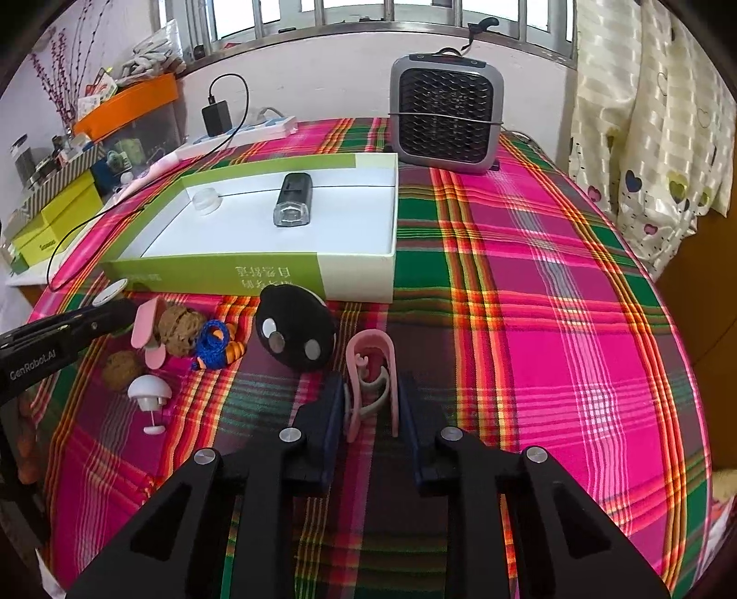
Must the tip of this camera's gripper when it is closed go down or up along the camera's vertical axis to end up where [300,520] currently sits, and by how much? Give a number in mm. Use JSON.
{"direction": "down", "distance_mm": 49}

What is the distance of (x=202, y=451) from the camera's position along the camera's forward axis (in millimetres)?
65

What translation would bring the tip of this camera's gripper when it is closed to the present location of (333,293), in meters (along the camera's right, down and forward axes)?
(-0.019, -0.045, 0.026)

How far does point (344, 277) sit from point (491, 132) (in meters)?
0.22

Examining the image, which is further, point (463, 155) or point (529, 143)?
point (529, 143)

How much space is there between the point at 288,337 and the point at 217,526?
0.09 m

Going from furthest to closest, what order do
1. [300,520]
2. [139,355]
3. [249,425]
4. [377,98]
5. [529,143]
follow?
[377,98], [529,143], [139,355], [249,425], [300,520]

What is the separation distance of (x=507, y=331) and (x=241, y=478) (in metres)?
0.14

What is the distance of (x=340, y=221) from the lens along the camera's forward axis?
212mm

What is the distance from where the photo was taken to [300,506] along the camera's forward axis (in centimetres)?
9.4

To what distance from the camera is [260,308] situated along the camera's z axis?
13.5 cm

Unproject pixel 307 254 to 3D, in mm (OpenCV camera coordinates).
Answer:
(-29, -27, 135)

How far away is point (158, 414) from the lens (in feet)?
0.38

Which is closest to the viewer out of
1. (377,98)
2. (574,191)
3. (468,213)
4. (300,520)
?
(300,520)

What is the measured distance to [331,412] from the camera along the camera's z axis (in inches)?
3.55

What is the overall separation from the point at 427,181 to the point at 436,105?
81 millimetres

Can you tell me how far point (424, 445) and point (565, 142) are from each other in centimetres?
72.7

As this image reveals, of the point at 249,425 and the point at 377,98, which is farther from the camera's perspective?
the point at 377,98

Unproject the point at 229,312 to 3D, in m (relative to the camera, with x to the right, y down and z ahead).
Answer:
(-0.084, 0.002, 0.160)

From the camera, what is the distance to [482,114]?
8.25 inches

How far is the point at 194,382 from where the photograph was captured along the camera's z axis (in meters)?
0.13

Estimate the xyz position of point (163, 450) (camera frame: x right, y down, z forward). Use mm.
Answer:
(-104, 73, 104)

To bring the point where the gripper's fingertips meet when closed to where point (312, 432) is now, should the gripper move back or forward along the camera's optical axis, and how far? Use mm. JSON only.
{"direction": "back", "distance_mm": 49}

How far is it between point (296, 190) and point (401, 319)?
0.14 meters

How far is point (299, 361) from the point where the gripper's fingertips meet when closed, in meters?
0.04

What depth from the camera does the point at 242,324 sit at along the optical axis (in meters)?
0.15
